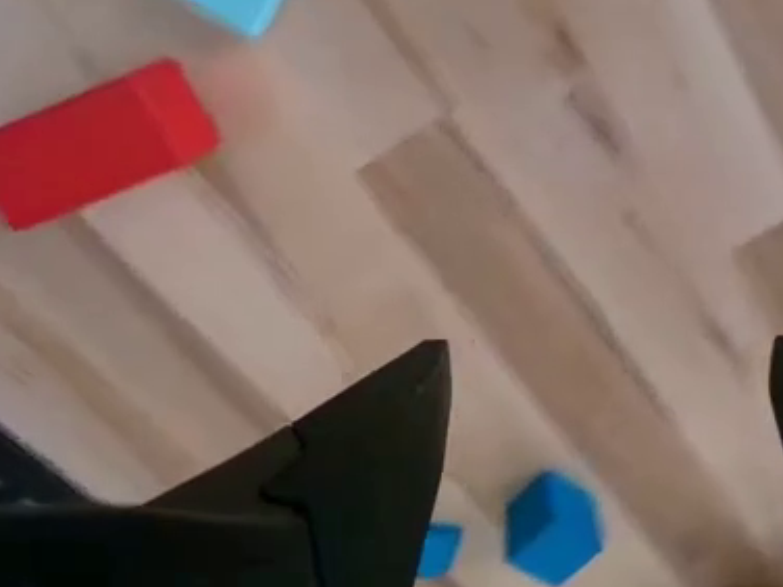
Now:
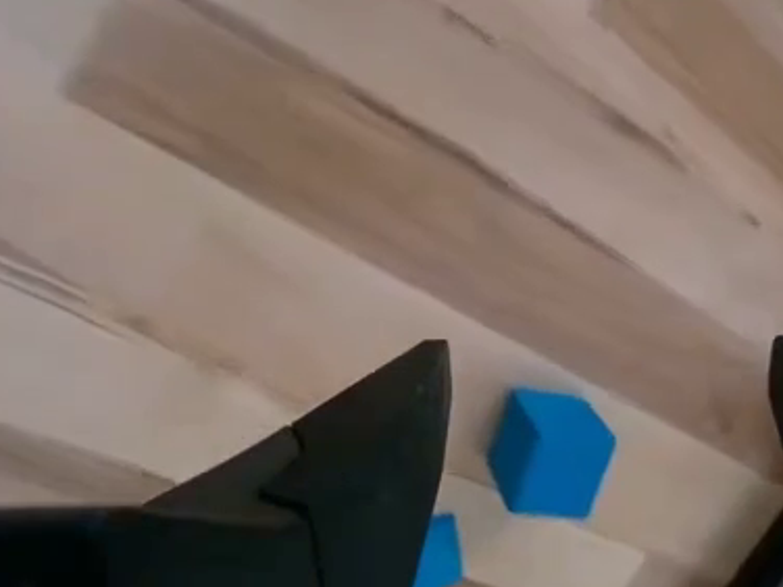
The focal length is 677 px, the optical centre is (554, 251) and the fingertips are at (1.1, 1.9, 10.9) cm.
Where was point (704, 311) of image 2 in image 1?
[711, 476]
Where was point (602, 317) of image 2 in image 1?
[637, 451]
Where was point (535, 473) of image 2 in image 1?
[539, 545]
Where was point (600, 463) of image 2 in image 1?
[588, 554]
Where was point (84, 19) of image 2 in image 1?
[393, 134]
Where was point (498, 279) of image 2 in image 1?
[575, 397]
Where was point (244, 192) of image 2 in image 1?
[440, 276]
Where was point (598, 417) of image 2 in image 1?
[602, 517]
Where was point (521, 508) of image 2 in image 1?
[516, 561]
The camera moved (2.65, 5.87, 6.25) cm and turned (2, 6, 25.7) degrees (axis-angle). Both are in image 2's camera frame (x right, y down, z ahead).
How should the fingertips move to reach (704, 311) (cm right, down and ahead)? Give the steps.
Same point in image 1: (711, 476)
Lens distortion: small
Corrected for the turn = (711, 476) rotated by (-2, -6, -25.7) degrees = (727, 422)
Shift in y = 422 - 311 = 111 px
Pixels from centre = 422 - 251 = 171 px
Depth = (focal length * move down - pixels from centre * move ahead) / shift = (677 * 5.87 - 171 * 6.25) / 111 = (3973.99 - 1068.75) / 111 = 2905.24 / 111 = 26.2 cm
Right of the camera = (x - centre x) * depth / focal length = (704 - 554) * 26.2 / 677 = 5.8 cm
Down from the camera = (y - centre y) * depth / focal length = (311 - 251) * 26.2 / 677 = 2.3 cm
Offset = (right, down, depth) - fingertips = (5.8, 2.3, 26.2) - (1.1, 1.9, 10.9) = (4.7, 0.4, 15.3) cm
If I closed now, would that point be between the fingertips? no
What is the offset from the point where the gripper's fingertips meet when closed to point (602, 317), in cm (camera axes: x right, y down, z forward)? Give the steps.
Same point in image 1: (637, 451)
Lens distortion: small
Corrected for the turn = (637, 451) rotated by (-2, -6, -25.7) degrees = (652, 433)
Shift in y = 433 - 317 = 116 px
Pixels from centre = 433 - 251 = 182 px
Depth = (focal length * move down - pixels from centre * move ahead) / shift = (677 * 5.87 - 182 * 6.25) / 116 = (3973.99 - 1137.5) / 116 = 2836.49 / 116 = 24.5 cm
Right of the camera = (x - centre x) * depth / focal length = (602 - 554) * 24.5 / 677 = 1.7 cm
Down from the camera = (y - centre y) * depth / focal length = (317 - 251) * 24.5 / 677 = 2.4 cm
Offset = (right, down, depth) - fingertips = (1.7, 2.4, 24.5) - (1.1, 1.9, 10.9) = (0.6, 0.5, 13.6) cm
If I closed now, would that point be between the fingertips? no
